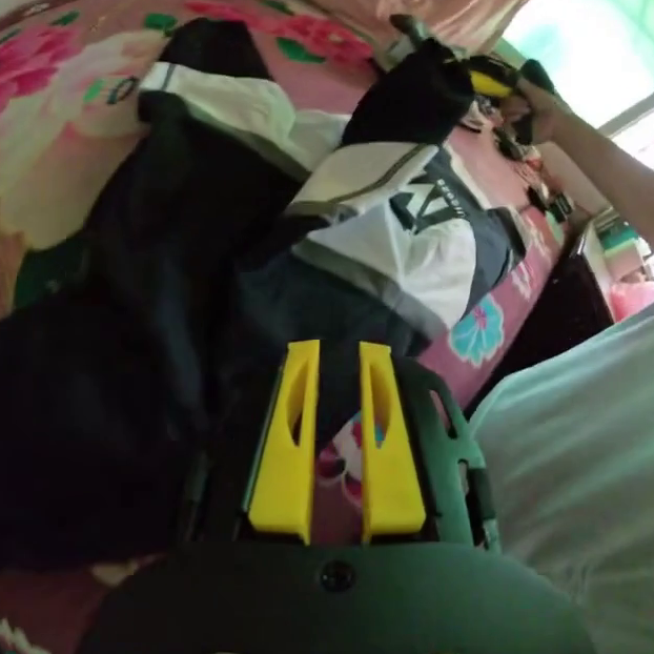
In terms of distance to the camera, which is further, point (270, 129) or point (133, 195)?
point (270, 129)

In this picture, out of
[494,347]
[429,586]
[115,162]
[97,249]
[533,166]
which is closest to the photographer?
[429,586]

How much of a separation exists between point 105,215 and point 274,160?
269 millimetres

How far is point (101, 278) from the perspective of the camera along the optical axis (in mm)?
260

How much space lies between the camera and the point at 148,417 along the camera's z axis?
0.837ft

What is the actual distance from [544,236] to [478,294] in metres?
0.745

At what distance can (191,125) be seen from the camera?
36.7cm

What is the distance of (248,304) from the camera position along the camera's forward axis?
324mm

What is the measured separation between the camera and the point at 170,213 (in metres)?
0.311

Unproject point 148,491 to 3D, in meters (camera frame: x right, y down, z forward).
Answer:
(-0.175, 0.155, 0.230)

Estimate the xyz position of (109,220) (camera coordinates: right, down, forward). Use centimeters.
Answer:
(-23.1, -11.6, 25.8)

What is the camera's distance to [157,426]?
0.256 meters

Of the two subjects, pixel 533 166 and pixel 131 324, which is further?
pixel 533 166

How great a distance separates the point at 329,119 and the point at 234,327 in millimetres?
442

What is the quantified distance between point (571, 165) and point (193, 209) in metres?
1.801

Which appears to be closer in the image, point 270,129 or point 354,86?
point 270,129

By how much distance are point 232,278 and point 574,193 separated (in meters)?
1.813

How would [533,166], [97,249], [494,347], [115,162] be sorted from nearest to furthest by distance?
[97,249] → [115,162] → [494,347] → [533,166]

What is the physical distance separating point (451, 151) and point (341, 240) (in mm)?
634

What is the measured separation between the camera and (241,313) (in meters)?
0.320

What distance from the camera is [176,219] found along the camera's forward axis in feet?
1.035

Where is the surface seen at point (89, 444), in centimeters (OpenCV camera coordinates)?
(-23.2, 10.8, 22.0)

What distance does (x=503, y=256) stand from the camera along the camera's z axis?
573 mm
